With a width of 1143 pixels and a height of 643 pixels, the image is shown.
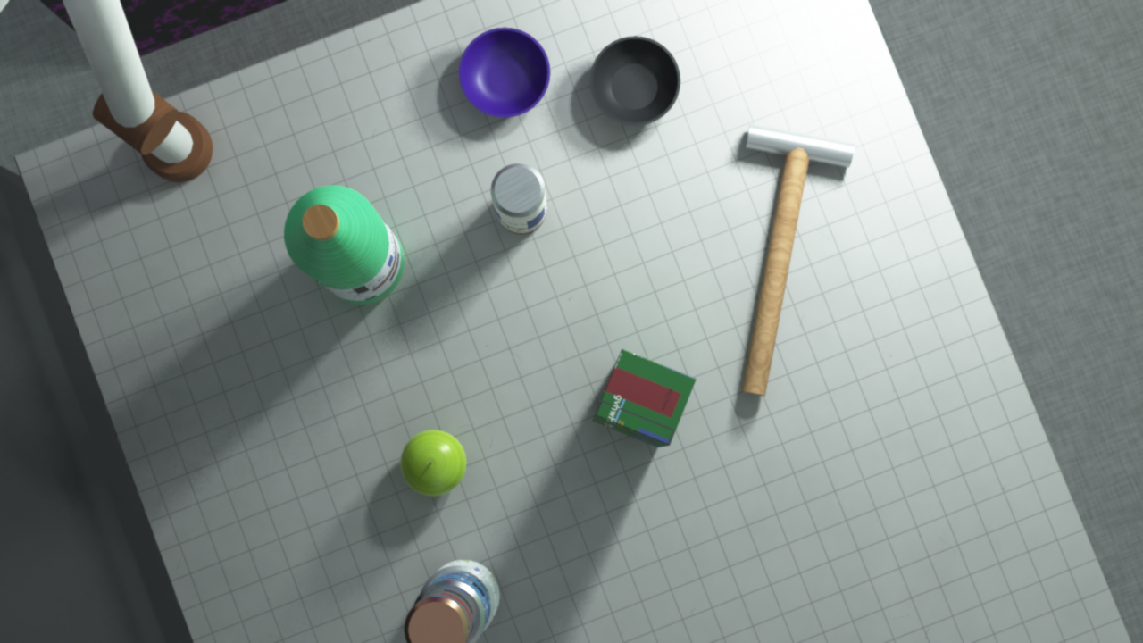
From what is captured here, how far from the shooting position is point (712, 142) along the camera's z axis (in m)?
1.837

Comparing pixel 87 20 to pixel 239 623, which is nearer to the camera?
pixel 87 20

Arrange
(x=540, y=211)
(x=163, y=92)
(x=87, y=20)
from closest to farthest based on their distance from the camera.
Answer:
(x=87, y=20) < (x=540, y=211) < (x=163, y=92)

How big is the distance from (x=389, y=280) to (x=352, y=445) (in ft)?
0.595

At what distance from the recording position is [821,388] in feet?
5.960

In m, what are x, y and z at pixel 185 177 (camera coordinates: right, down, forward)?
(-0.399, -0.149, 1.809)

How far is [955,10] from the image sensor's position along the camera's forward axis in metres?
2.744

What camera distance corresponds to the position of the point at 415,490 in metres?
1.771

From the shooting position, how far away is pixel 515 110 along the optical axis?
71.77 inches

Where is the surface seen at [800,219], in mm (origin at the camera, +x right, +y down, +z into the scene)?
(239, -107, 1831)

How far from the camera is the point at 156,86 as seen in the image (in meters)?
2.733

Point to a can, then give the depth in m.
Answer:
(519, 198), 1.697 m

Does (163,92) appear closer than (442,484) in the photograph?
No

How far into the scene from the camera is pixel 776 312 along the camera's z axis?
1800 mm

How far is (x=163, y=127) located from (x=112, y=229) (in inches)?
8.79

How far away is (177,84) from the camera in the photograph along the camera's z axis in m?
2.733

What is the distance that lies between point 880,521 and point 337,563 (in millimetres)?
560

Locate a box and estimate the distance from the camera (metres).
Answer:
[644, 399], 1.601 metres

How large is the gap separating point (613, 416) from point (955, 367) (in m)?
0.423
